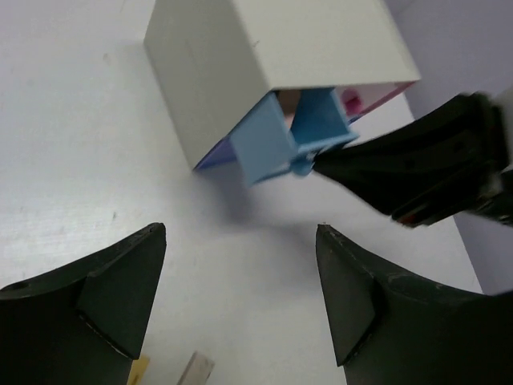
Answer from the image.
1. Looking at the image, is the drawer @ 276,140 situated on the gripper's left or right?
right
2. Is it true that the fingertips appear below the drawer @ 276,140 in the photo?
yes
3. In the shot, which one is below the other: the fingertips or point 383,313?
point 383,313
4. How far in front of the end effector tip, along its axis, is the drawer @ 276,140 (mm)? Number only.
102
